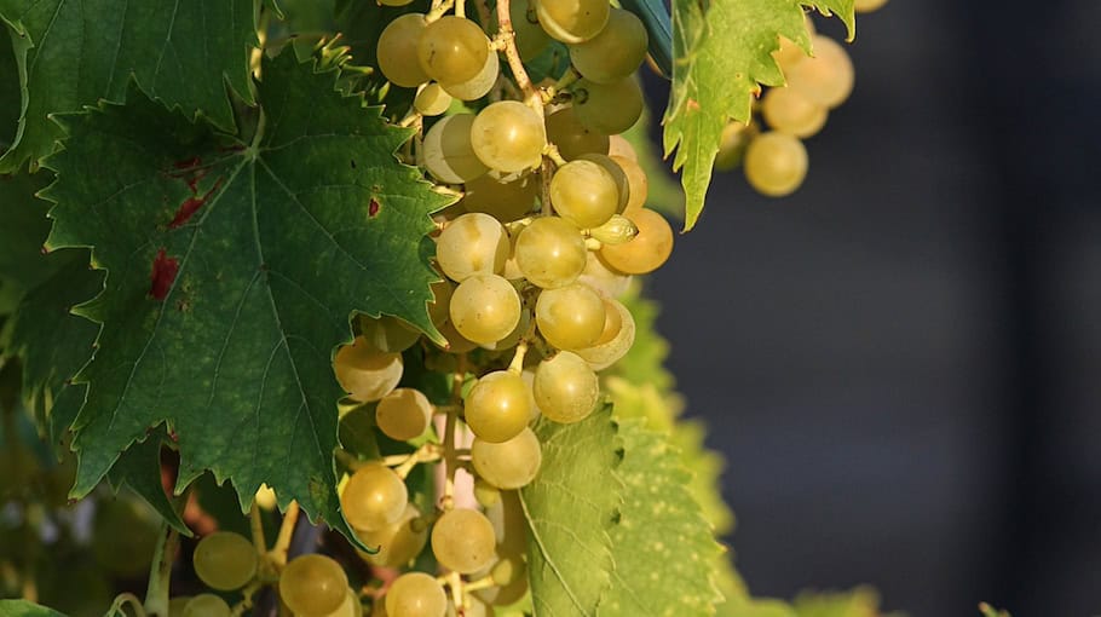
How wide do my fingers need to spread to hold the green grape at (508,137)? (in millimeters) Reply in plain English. The green grape at (508,137): about 16 millimetres.
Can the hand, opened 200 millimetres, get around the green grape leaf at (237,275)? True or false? True.
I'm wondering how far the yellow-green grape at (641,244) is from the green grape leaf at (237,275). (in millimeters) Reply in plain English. It's about 89 millimetres.
